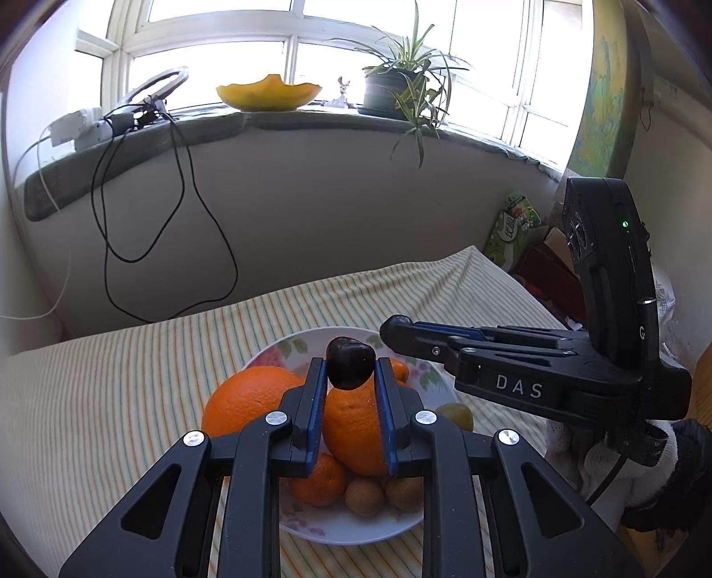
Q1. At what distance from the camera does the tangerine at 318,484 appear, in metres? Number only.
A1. 0.134

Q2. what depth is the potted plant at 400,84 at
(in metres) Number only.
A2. 0.368

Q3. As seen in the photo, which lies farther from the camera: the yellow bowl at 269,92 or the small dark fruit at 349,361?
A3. yellow bowl

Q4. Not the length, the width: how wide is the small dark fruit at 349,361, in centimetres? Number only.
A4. 2.1

